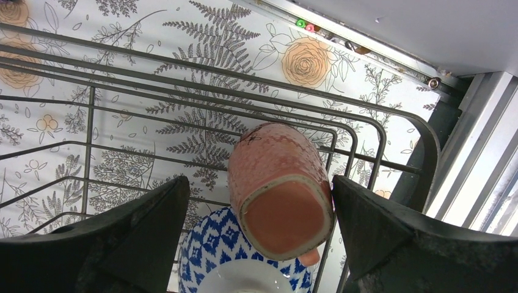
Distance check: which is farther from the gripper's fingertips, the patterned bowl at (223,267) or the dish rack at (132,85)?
The dish rack
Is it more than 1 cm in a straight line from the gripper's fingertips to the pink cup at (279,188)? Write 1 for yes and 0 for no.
1
